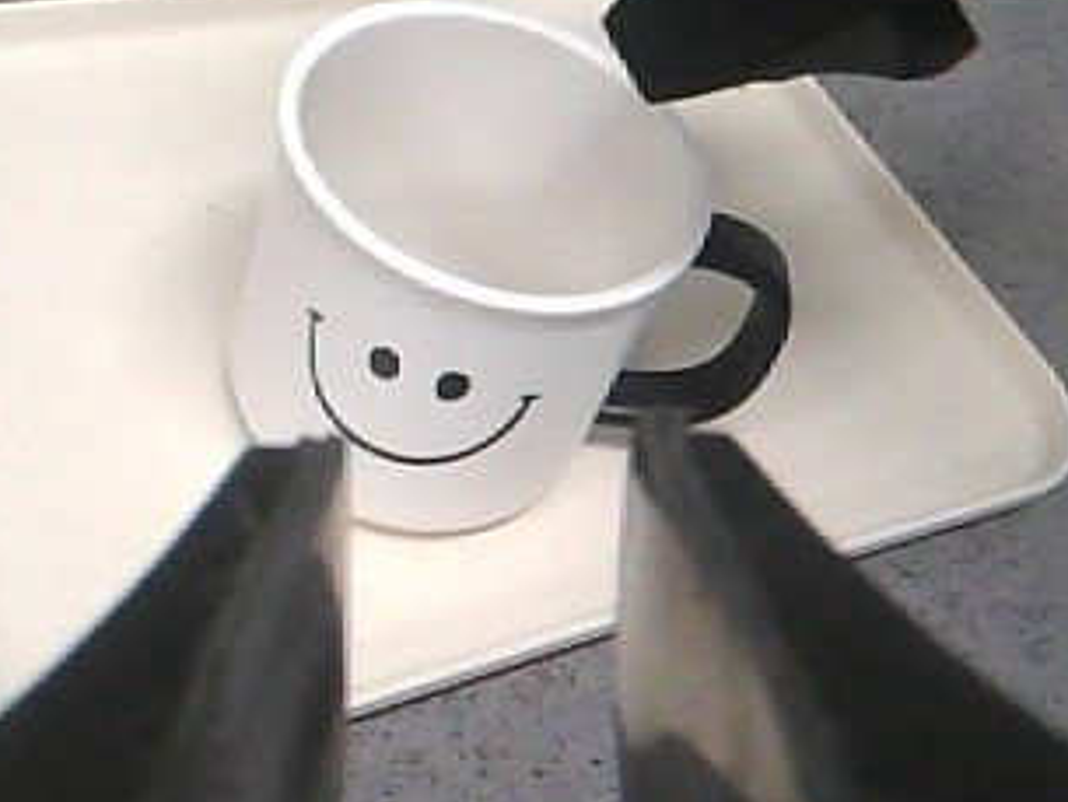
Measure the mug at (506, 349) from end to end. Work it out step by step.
Real size ≈ 11.1 cm
Edges: (472, 526), (567, 34)
Size in the image = √((567 - 472)² + (526 - 34)²) = 501 px
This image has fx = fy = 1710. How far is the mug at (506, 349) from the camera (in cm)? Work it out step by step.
Distance = focal length × real size / size in the image = 1710 × 11.1 / 501 = 37.9 cm
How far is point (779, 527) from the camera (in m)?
0.10
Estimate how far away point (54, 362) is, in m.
0.39
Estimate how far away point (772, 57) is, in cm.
29.6
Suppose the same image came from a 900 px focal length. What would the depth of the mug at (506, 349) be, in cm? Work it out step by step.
Distance = focal length × real size / size in the image = 900 × 11.1 / 501 = 19.9 cm
